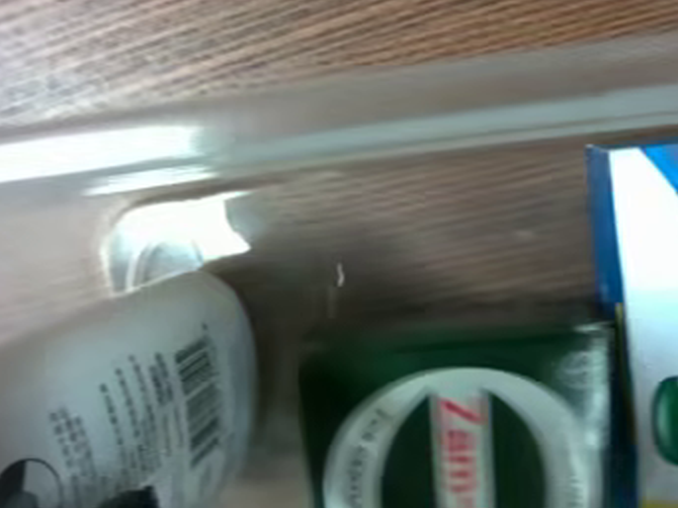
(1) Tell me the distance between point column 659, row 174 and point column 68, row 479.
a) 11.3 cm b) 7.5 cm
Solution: a) 11.3 cm
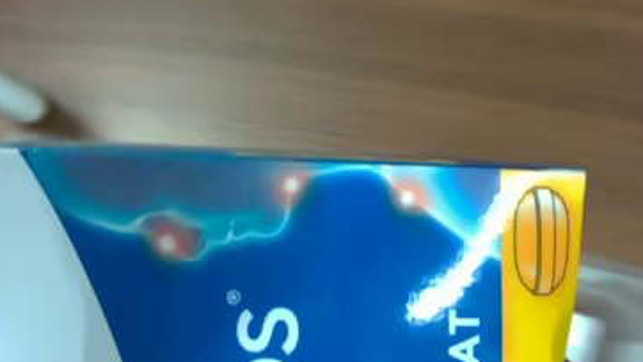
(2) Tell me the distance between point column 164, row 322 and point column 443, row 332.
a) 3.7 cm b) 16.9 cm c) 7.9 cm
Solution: a) 3.7 cm
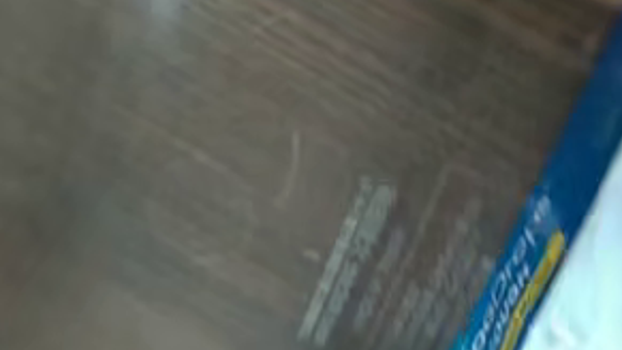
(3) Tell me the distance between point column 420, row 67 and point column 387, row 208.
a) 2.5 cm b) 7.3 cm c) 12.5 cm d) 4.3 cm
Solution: a) 2.5 cm
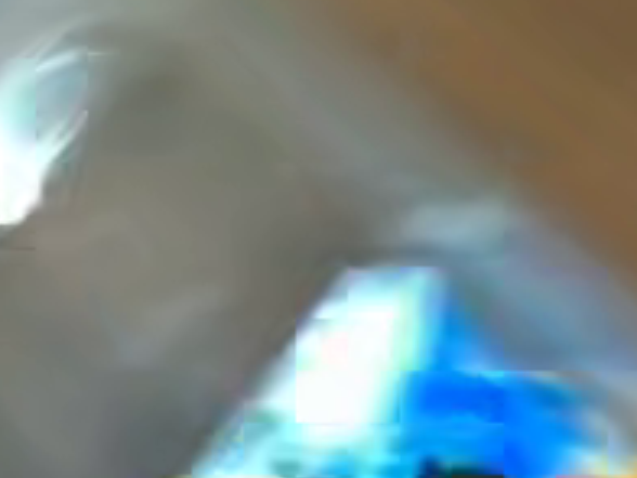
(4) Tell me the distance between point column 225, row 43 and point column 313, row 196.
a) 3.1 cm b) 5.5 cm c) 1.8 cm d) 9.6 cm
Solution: b) 5.5 cm
